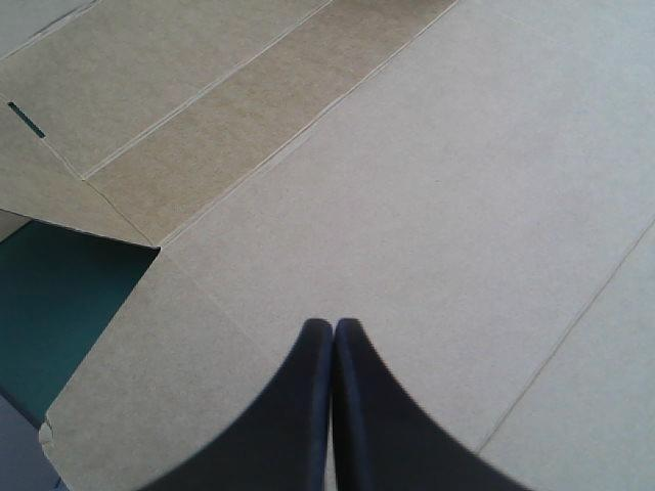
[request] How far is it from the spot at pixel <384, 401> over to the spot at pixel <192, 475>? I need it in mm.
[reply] Roughly 34 mm in a straight line.
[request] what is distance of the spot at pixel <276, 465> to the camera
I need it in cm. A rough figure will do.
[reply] I'd estimate 6 cm.
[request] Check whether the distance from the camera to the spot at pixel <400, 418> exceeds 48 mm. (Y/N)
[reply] Y
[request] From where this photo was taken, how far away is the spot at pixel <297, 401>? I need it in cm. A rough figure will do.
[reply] 8 cm.
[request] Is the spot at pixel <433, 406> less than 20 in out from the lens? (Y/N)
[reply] Y
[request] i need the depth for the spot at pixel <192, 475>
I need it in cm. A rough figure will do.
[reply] Somewhere near 6 cm.
